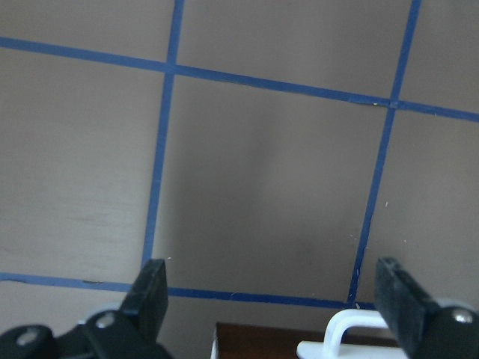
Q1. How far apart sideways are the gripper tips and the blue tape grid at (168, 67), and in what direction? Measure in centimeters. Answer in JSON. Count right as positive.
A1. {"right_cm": -9.4}

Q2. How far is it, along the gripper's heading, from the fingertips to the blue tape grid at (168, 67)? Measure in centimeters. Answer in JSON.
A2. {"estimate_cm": 22.1}

